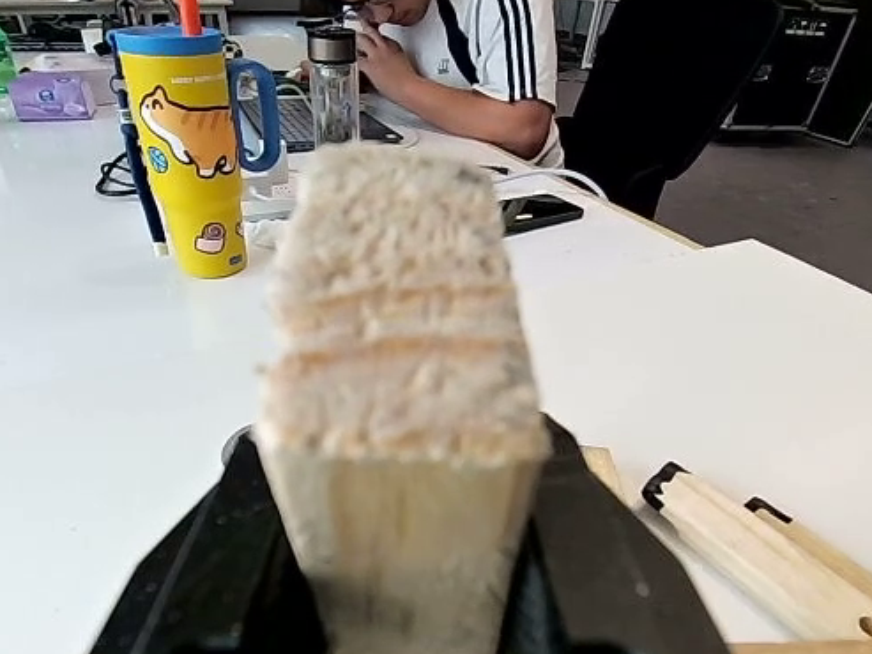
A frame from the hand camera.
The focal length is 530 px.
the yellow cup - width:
14 cm
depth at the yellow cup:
44 cm
